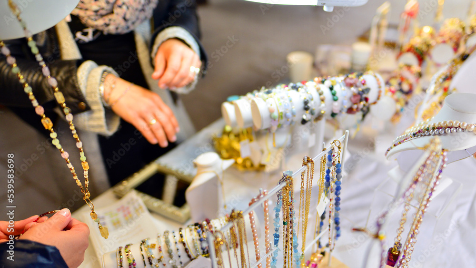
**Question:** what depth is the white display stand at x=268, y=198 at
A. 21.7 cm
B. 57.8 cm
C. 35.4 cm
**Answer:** B

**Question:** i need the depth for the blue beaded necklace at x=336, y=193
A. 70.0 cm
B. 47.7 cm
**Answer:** A

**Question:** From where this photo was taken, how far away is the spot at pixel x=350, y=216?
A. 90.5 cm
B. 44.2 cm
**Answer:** A

